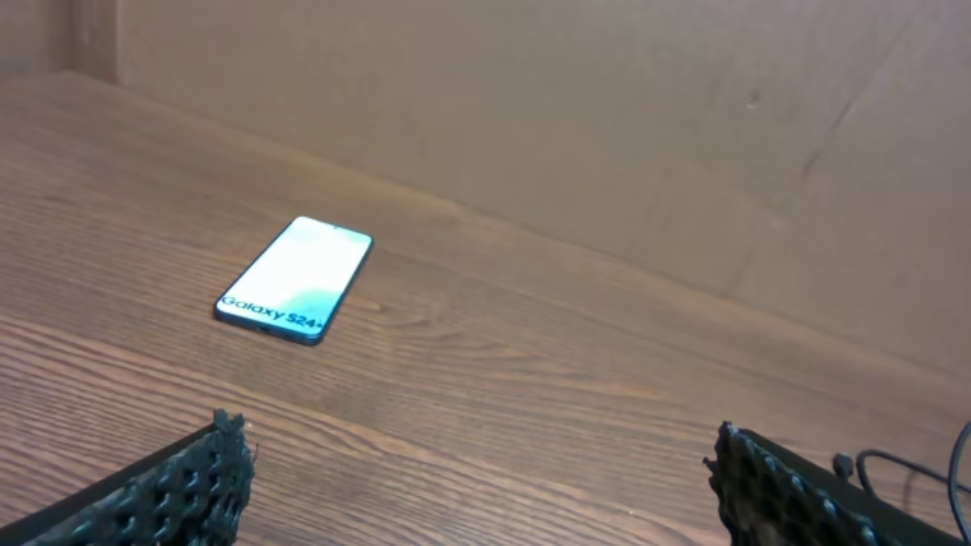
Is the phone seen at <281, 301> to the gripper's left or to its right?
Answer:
left
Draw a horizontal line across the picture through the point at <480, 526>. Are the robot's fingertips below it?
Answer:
no
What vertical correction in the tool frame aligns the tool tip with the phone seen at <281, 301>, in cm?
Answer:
10.0 cm down
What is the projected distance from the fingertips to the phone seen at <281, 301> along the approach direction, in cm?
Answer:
23.6 cm
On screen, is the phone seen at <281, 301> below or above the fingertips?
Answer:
above
